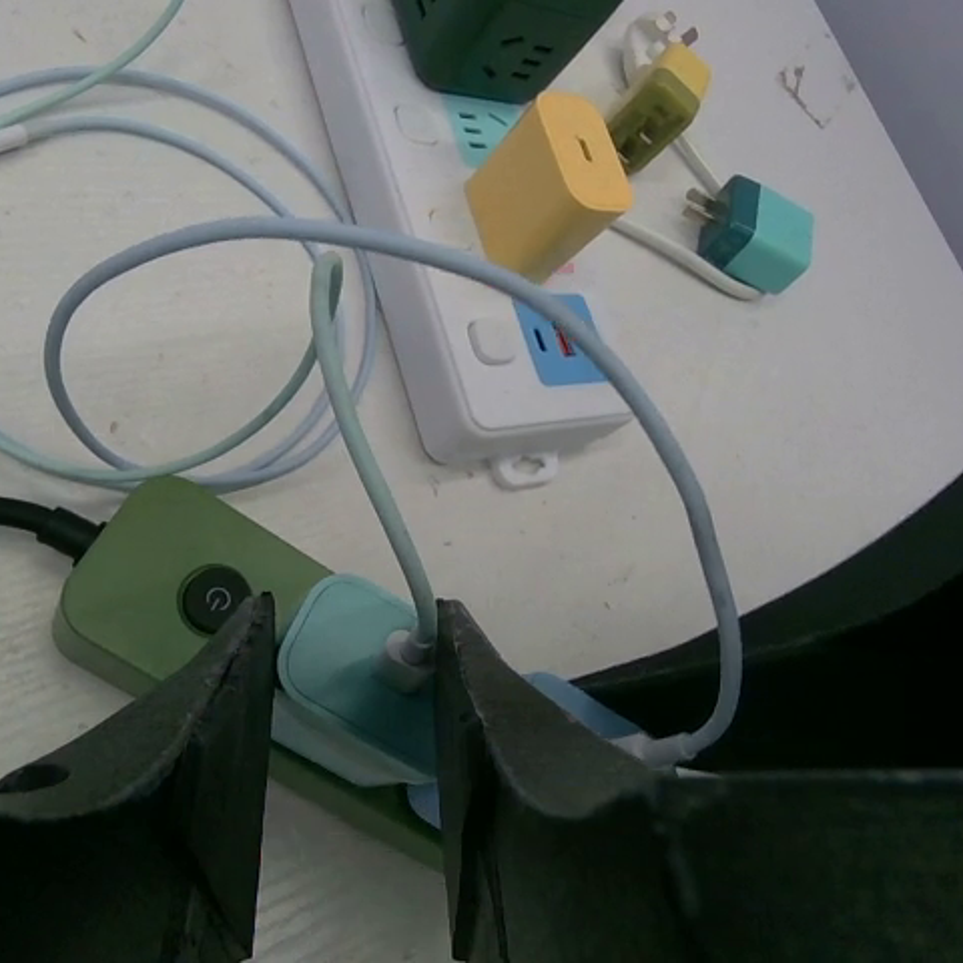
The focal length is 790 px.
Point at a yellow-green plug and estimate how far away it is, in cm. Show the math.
Position in the image: (657, 101)
Endpoints: (632, 84), (681, 132)
Apparent span = √((681 − 632)² + (132 − 84)²) = 69 px
Physical span ≈ 3.0 cm
Distance = focal length × physical span / apparent span = 790 × 3.0 / 69 = 34.3 cm
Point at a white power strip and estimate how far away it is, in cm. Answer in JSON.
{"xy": [440, 299], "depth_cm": 24.3}
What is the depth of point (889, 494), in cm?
38.5
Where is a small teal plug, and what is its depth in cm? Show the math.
Position in the image: (753, 225)
Endpoints: (688, 196), (808, 266)
Apparent span = √((808 − 688)² + (266 − 196)²) = 139 px
Physical span ≈ 6.4 cm
Distance = focal length × physical span / apparent span = 790 × 6.4 / 139 = 36.4 cm
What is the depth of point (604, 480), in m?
0.292
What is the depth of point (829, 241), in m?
0.438
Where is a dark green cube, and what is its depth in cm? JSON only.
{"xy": [500, 31], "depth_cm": 24.9}
